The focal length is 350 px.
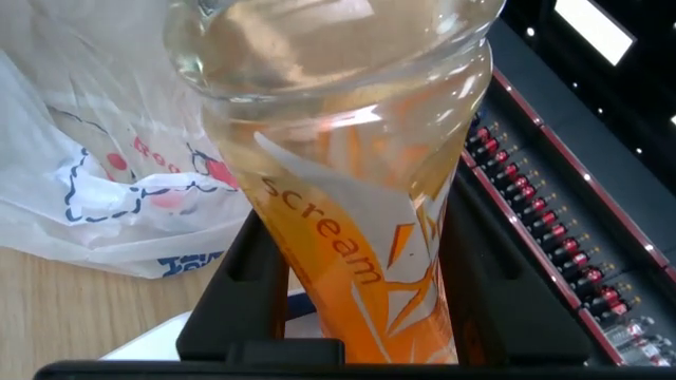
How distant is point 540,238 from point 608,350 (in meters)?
0.620

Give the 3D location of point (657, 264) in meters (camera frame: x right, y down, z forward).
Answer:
(1.646, 0.380, 1.773)

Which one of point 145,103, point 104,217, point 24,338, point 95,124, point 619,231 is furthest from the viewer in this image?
point 619,231

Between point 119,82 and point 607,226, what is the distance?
2.399 metres

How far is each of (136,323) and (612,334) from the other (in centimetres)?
228.0

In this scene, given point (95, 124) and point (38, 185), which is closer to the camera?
point (38, 185)

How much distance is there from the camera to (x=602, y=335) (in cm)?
175.0

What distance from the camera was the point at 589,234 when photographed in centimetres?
192.2

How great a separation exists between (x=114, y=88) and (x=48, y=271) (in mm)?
151

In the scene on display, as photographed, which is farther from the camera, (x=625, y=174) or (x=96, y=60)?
(x=625, y=174)

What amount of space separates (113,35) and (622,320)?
2.360 metres

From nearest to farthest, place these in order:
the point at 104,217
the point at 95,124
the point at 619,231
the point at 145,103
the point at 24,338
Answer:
the point at 24,338 → the point at 104,217 → the point at 95,124 → the point at 145,103 → the point at 619,231

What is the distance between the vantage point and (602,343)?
1740 mm

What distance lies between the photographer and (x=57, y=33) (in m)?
0.219

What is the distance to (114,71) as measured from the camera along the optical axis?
0.825 ft

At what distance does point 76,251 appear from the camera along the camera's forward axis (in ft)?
0.476

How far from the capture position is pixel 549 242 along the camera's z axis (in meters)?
1.925

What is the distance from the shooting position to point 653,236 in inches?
72.20

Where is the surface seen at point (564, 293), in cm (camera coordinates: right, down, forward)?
(120.4, 55.0, 182.5)

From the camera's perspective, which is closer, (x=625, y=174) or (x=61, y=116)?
(x=61, y=116)

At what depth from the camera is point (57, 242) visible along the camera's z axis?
0.143 metres

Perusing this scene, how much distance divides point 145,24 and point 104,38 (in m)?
0.033

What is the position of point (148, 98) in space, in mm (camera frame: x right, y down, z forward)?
(-149, -73, 271)
